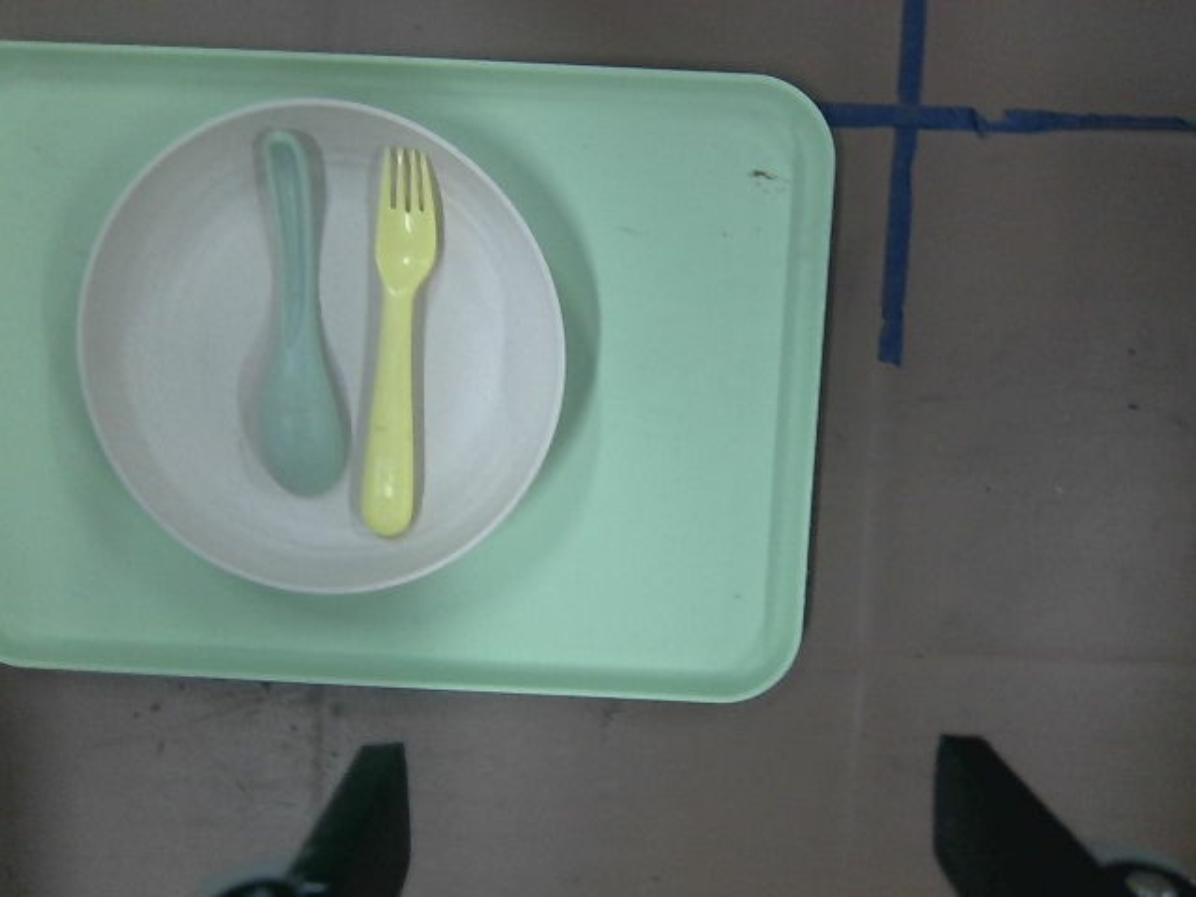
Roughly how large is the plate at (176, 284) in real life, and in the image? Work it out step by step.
True size ≈ 20.6 cm
Edges: (321, 99), (321, 591)
Size in pixels = 591 - 99 = 492 px
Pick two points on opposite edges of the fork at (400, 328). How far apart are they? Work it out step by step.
True size ≈ 16.3 cm
Edges: (385, 535), (414, 149)
Size in pixels = sqrt((414 - 385)^2 + (535 - 149)^2) = 387 px
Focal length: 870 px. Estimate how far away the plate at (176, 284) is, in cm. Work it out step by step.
Depth = focal length * true size / size in pixels = 870 * 20.6 / 492 = 36.4 cm
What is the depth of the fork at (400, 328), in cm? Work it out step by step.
Depth = focal length * true size / size in pixels = 870 * 16.3 / 387 = 36.6 cm
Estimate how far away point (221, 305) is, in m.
0.373
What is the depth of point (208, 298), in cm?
37.3
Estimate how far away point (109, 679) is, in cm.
39.4
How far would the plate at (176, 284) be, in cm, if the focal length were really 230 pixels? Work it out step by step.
Depth = focal length * true size / size in pixels = 230 * 20.6 / 492 = 9.6 cm
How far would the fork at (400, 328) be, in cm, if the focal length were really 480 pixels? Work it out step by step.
Depth = focal length * true size / size in pixels = 480 * 16.3 / 387 = 20.2 cm
